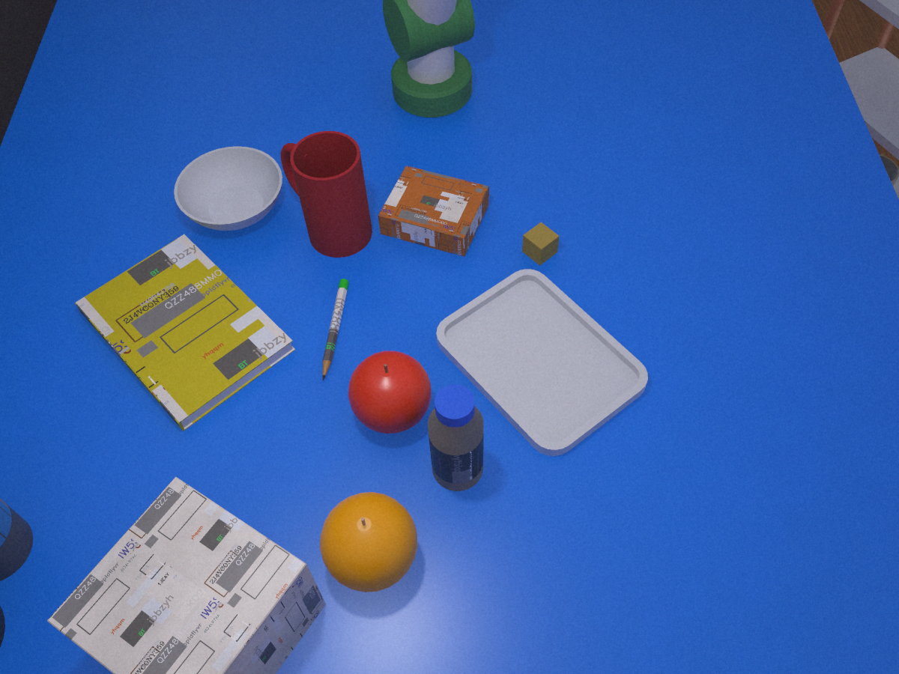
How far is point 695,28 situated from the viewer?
1.064 m

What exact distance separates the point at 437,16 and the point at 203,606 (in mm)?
615

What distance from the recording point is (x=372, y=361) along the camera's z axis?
725 millimetres

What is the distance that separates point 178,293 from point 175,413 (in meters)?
0.135

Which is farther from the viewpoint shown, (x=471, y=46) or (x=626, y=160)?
(x=471, y=46)

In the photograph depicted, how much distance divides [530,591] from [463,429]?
142 millimetres

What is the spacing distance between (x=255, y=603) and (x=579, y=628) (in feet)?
0.807

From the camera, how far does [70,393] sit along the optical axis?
789 millimetres

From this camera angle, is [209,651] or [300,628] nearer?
[209,651]

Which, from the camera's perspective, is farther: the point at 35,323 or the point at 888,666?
the point at 35,323

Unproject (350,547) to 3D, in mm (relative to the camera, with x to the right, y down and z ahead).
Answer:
(-72, 155, 630)

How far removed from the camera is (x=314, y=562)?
27.25 inches

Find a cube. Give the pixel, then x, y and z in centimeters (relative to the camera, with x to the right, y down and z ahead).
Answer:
(540, 243), at (8.9, -9.1, 84.2)

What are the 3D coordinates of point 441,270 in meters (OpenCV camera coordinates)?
(-0.008, -0.066, 0.858)

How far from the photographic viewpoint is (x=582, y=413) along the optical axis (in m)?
0.759

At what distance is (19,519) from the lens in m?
0.694

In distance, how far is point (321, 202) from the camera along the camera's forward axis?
31.73 inches

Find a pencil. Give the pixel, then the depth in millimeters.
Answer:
[334, 326], 813 millimeters

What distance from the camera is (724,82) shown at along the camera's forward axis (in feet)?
3.300
